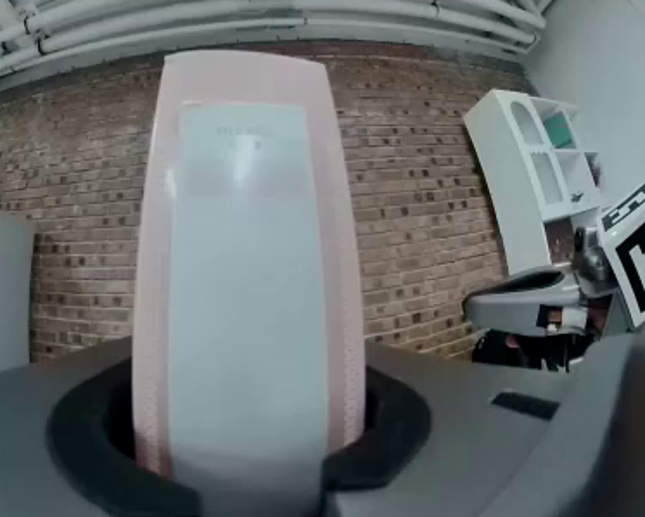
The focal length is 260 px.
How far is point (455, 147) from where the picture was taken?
1391 mm

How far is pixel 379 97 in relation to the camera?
4.286ft

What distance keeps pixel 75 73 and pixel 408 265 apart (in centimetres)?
220.2

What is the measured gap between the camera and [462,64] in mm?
1550

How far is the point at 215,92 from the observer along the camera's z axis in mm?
63

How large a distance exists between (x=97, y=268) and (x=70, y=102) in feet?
3.392

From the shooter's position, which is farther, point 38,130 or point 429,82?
point 429,82

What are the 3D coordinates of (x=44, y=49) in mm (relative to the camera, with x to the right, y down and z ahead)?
(-1466, -1096, 580)

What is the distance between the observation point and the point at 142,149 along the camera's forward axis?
95.2 cm

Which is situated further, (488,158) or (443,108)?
(443,108)

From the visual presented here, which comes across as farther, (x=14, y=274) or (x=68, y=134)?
(x=68, y=134)

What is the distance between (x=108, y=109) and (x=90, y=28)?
483 millimetres

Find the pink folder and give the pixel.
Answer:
(248, 274)

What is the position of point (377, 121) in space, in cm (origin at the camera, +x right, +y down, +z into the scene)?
(32.2, -69.7, 128.0)

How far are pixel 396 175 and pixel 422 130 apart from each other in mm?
358

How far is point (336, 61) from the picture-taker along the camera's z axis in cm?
127.6

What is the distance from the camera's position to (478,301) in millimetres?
243

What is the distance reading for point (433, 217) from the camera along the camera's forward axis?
1289 mm
